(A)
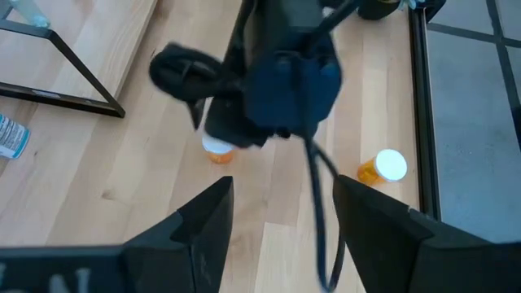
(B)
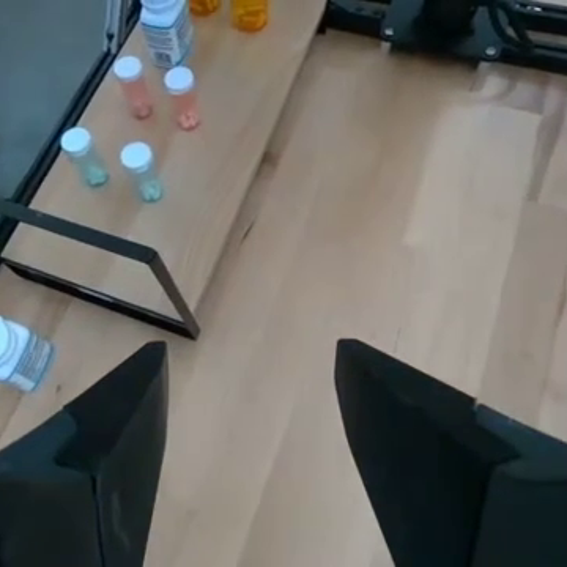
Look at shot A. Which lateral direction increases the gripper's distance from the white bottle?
right
